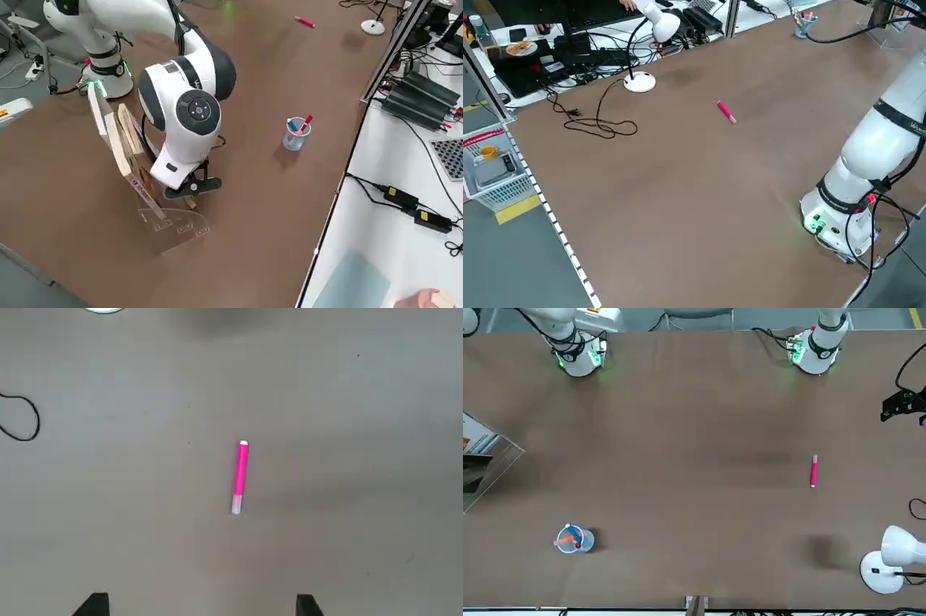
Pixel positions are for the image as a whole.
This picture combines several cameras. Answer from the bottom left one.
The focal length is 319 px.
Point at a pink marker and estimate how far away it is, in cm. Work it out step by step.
Position in the image: (239, 477)
Endpoints: (235, 514), (244, 440)
Size in pixels = √((244 − 235)² + (514 − 440)²) = 75 px
Actual size ≈ 13.2 cm
Distance from the camera = focal length × actual size / size in pixels = 319 × 13.2 / 75 = 56.1 cm
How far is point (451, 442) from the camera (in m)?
0.566
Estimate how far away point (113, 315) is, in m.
0.513
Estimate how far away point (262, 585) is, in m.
0.624
